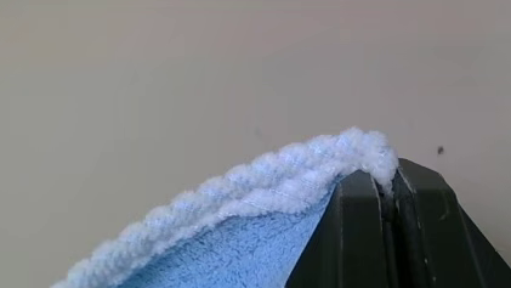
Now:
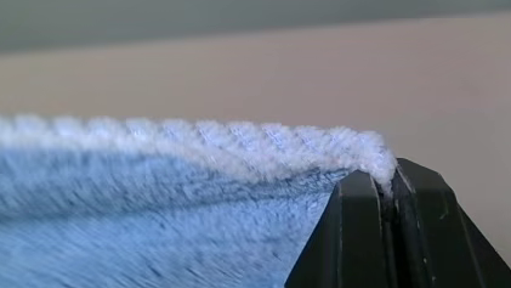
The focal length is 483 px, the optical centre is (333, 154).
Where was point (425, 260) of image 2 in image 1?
on the gripper
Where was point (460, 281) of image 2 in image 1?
on the gripper
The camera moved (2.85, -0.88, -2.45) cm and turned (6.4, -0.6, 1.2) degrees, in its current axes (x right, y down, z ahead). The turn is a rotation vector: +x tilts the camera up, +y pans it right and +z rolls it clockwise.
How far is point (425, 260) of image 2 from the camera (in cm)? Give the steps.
Same point in image 1: it moves with the camera, so can't triangulate
Depth ≈ 6.7 cm
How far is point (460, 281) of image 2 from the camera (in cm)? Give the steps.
Same point in image 1: it moves with the camera, so can't triangulate
Depth ≈ 6.4 cm
